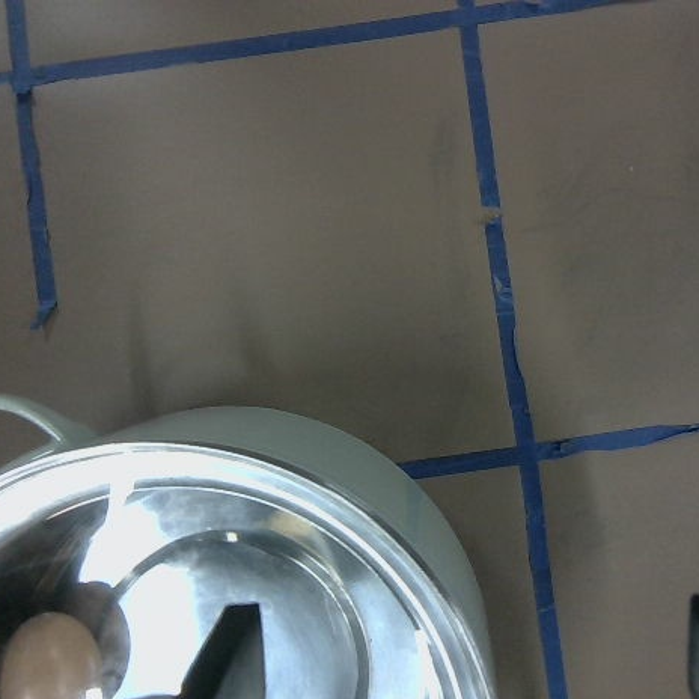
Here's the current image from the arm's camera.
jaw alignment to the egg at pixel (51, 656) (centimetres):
17.1 to the left and 8.5 down
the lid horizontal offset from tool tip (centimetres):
15.1 to the left
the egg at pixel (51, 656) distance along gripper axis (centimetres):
13.3
